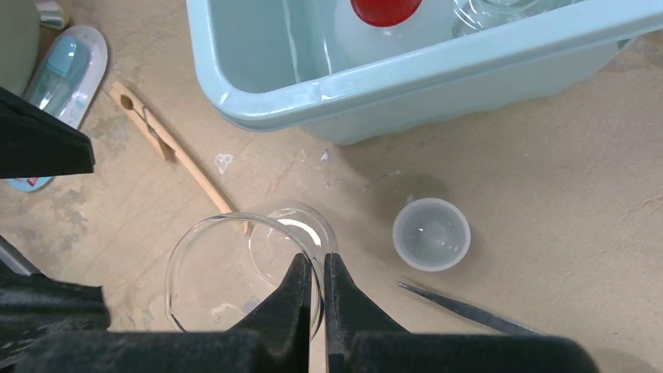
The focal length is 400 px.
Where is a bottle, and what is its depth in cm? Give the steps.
Location: (387, 24)
Endpoints: (336, 30), (450, 30)
Apparent size = 450 - 336 = 114 px
Actual size ≈ 5.5 cm
Depth = focal length * actual size / apparent size = 400 * 5.5 / 114 = 19.3 cm
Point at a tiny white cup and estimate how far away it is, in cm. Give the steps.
Location: (430, 233)
Endpoints: (392, 235), (469, 235)
Apparent size = 469 - 392 = 77 px
Actual size ≈ 4.6 cm
Depth = focal length * actual size / apparent size = 400 * 4.6 / 77 = 23.9 cm
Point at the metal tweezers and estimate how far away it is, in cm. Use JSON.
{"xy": [476, 314], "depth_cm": 26.6}
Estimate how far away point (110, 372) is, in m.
0.03
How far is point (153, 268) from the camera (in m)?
0.34
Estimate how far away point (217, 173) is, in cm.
32.5
